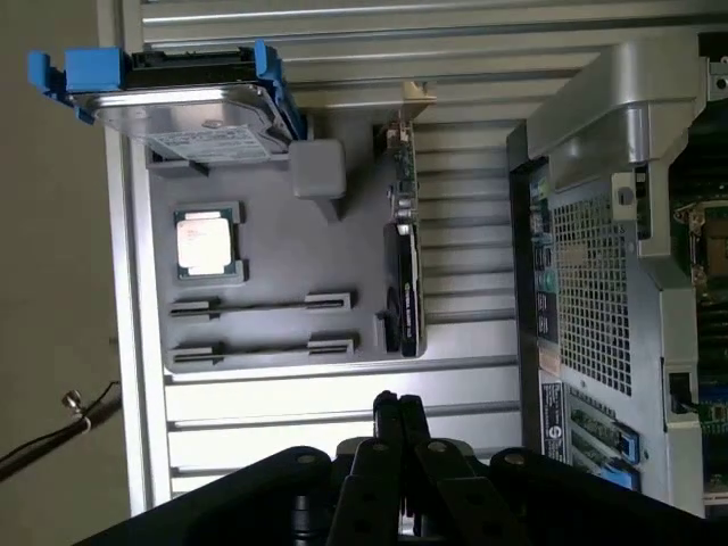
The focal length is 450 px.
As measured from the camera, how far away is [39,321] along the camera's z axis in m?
1.268

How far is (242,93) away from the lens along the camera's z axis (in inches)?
8.83

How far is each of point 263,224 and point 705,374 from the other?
14.94 inches

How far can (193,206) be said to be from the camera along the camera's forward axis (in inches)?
13.96

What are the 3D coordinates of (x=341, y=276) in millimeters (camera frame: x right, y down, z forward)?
(-17, -1, 365)

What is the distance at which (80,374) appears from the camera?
1.267m

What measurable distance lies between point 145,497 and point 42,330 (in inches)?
45.41

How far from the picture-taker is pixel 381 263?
36.5 centimetres

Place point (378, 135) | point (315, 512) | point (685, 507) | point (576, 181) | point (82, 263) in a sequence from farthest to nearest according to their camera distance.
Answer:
point (82, 263), point (378, 135), point (576, 181), point (685, 507), point (315, 512)

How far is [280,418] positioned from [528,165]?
0.284 meters

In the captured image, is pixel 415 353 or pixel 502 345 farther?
pixel 502 345

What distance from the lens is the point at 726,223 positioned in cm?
35.6

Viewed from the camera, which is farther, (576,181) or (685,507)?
(576,181)

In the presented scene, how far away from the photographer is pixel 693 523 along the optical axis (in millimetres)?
78

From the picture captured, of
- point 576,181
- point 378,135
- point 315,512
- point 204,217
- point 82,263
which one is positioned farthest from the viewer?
point 82,263

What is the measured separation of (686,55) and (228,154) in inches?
10.75

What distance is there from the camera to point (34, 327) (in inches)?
49.93

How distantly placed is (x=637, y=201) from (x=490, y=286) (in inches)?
6.36

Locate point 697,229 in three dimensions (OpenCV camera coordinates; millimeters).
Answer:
(269, -39, 356)

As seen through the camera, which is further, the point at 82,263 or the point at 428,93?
the point at 82,263

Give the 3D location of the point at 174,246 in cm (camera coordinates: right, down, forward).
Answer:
(-15.3, -2.6, 36.2)

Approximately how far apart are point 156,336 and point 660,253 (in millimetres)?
363

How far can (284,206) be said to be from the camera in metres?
0.365
